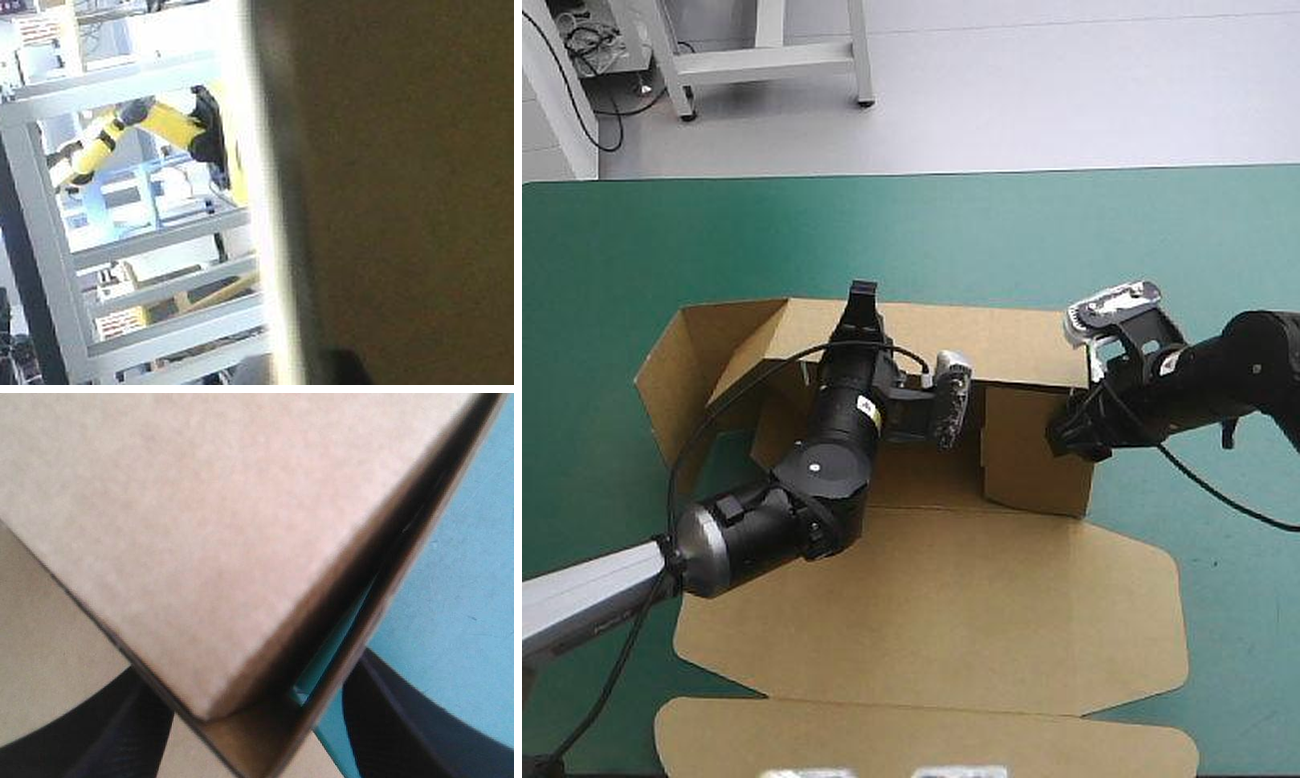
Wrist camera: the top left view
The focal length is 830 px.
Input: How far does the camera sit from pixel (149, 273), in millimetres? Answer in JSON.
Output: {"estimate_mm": 3453}
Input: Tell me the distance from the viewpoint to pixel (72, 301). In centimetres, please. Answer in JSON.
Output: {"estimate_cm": 306.0}
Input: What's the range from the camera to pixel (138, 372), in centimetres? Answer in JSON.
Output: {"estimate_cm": 326.5}
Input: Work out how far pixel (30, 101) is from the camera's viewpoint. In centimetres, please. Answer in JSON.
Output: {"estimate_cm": 288.4}
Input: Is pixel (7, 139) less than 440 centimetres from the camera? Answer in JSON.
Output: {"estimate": true}
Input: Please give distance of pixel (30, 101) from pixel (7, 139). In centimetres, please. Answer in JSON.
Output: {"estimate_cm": 15.5}
